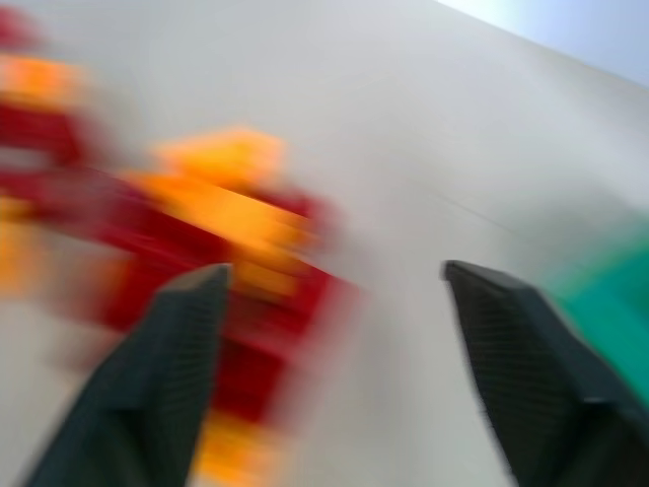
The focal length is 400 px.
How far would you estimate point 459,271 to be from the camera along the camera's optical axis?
96 millimetres

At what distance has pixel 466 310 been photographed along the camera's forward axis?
0.090m

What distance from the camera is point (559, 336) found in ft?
0.210

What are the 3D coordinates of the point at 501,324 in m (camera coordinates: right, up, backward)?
(0.034, -0.015, -0.073)

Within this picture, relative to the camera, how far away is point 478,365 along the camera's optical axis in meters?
0.082

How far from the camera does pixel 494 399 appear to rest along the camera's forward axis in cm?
7.5

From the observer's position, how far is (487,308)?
79 millimetres

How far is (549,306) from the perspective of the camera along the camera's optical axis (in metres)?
0.071

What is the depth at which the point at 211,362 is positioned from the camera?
84 mm

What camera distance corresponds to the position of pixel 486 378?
0.079m
